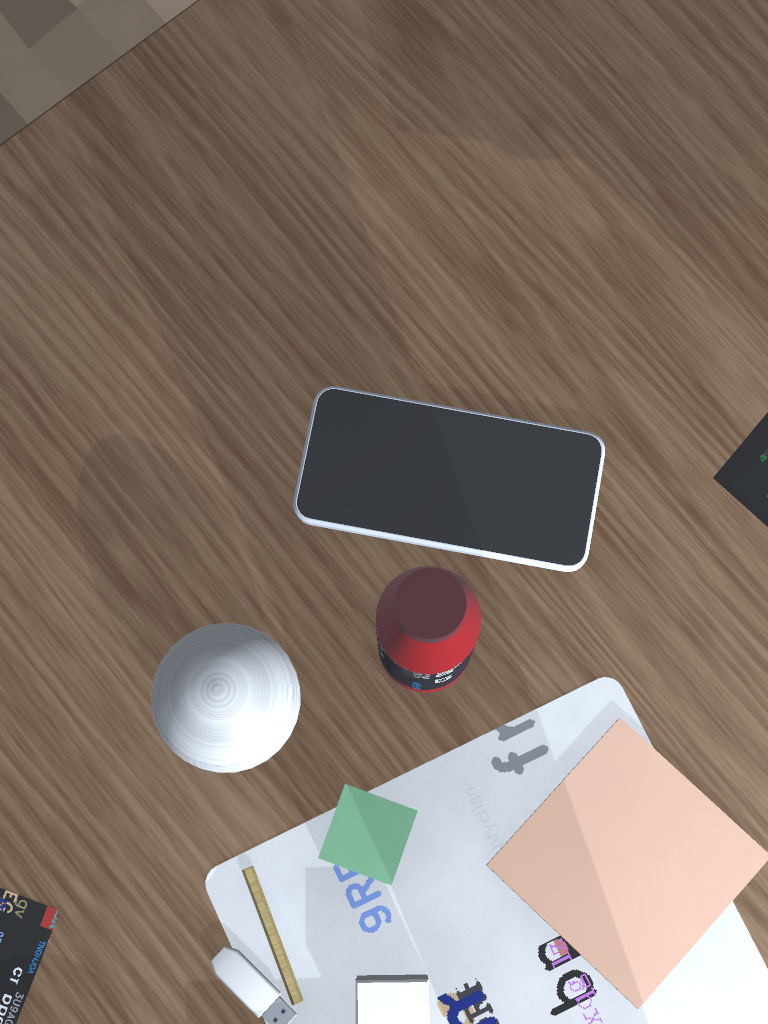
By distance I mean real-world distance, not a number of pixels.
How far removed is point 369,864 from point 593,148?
39.5 centimetres

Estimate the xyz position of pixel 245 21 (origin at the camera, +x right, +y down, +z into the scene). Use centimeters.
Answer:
(-7.6, -26.9, 86.4)

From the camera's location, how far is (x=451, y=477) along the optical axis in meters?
0.800

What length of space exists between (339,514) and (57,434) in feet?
0.502

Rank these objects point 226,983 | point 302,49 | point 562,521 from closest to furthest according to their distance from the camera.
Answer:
point 226,983 → point 562,521 → point 302,49

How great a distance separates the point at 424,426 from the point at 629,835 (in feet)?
0.744

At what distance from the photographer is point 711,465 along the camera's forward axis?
2.653 feet

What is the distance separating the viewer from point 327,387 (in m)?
0.812

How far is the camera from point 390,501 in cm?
79.8

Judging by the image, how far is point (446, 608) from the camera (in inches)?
25.84

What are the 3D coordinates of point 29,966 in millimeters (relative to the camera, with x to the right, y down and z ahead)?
(-170, 218, 758)

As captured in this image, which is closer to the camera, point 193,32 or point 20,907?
point 20,907

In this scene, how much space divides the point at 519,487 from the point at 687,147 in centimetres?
21.1

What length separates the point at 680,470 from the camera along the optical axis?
0.808 meters

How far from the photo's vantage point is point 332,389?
81.0 cm

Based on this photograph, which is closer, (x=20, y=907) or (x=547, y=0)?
(x=20, y=907)

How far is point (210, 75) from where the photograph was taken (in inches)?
33.76

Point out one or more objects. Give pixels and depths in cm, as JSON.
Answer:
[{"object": "plug", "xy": [251, 986], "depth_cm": 74.6}, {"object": "bottle", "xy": [427, 628], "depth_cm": 65.5}]
